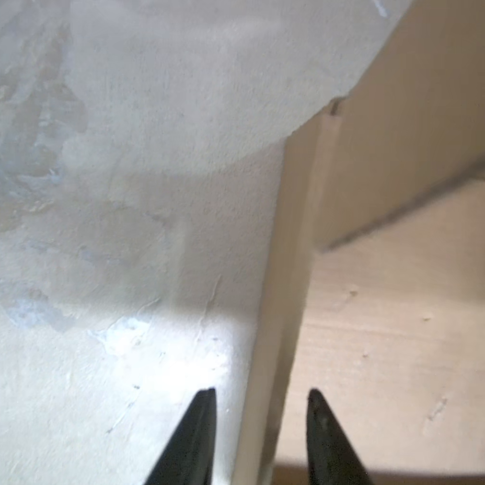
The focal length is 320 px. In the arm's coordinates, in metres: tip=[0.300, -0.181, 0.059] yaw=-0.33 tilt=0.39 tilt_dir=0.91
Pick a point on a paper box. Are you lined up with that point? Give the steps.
Paper box: pixel (414, 344)
Spot straight below the gripper: (241, 339)
Offset right in the picture ~ 0.081 m
Offset up in the picture ~ -0.007 m
Picture right, in the arm's axes = (cos(yaw), sin(yaw)) = (cos(-0.33), sin(-0.33)) = (0.946, -0.324)
Picture up, in the arm's axes = (-sin(yaw), cos(yaw)) = (0.324, 0.946)
Move = offset right * picture right + offset up * picture up = 0.081 * (0.946, -0.324) + (-0.007) * (0.324, 0.946) = (0.074, -0.033) m
New position = tip + move = (0.300, -0.181) + (0.074, -0.033) = (0.374, -0.214) m
Length of the move = sqrt(0.074**2 + (-0.033)**2) = 0.081 m
Lined up (within 0.02 m)? 0.081 >= 0.02, so no
